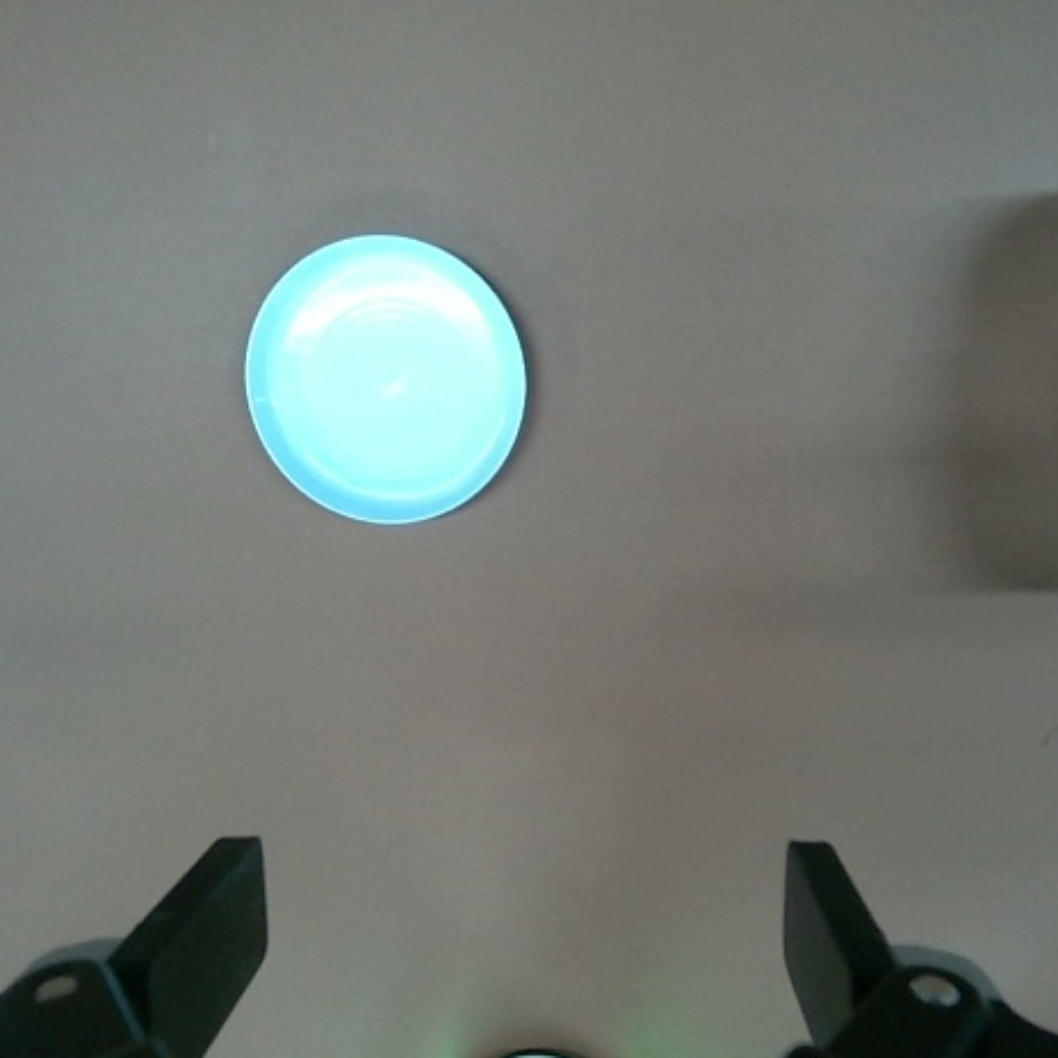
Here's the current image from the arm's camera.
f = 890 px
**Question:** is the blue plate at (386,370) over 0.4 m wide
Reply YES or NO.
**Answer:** NO

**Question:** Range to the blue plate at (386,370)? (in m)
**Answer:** 0.583 m

